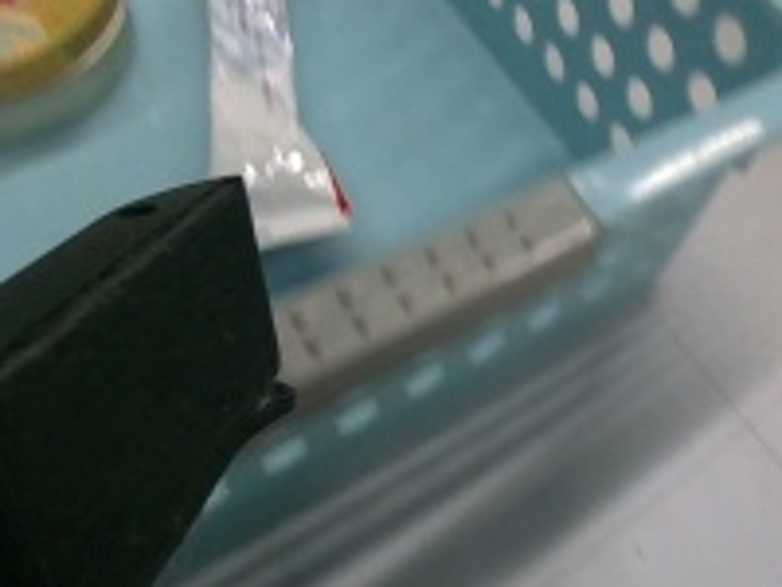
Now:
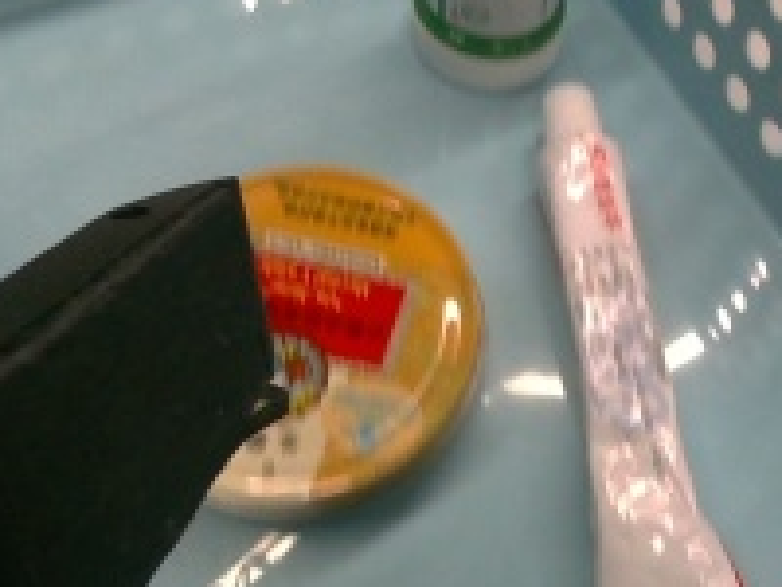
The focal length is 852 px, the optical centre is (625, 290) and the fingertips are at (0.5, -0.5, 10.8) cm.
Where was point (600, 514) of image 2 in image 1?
[214, 125]
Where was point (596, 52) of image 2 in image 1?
out of view
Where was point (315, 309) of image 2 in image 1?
out of view
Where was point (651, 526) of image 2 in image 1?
[256, 134]
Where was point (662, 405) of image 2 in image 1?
[279, 54]
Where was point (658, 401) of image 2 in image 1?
[276, 52]
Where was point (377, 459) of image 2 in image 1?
out of view
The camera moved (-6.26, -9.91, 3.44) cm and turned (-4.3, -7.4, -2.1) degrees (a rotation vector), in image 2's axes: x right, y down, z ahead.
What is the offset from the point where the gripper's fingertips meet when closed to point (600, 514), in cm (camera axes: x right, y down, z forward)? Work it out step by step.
In image 1: (214, 125)
Lens distortion: small
With the camera's turn undone = (214, 125) rotated by (4.3, 7.4, 2.1) degrees = (344, 55)
Shift in y = 55 − 514 = -459 px
Pixels from centre = 55 − 290 = -235 px
Depth = (focal length × move down − pixels from centre × move ahead) / shift = (852 × (-9.91) − (-235) × 3.44) / (-459) = (-8443.32 − (-808.4)) / (-459) = -7634.92 / (-459) = 16.6 cm
Right of the camera = (x − centre x) × depth / focal length = (600 − 625) × 16.6 / 852 = -0.5 cm
Down from the camera = (y − centre y) × depth / focal length = (514 − 290) × 16.6 / 852 = 4.4 cm
Offset = (right, down, depth) − fingertips = (-0.5, 4.4, 16.6) − (0.5, -0.5, 10.8) = (-1.0, 4.9, 5.8) cm
Would the fingertips close on that exact spot? no
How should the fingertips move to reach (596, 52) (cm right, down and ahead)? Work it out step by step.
In image 1: out of view, so can't triangulate
Depth by eye ≈ 23.7 cm
Right of the camera = (x − centre x) × depth / focal length = (596 − 625) × 23.7 / 852 = -0.8 cm
Down from the camera = (y − centre y) × depth / focal length = (52 − 290) × 23.7 / 852 = -6.6 cm
Offset = (right, down, depth) − fingertips = (-0.8, -6.6, 23.7) − (0.5, -0.5, 10.8) = (-1.3, -6.1, 12.9) cm
Would the fingertips close on that exact spot? no
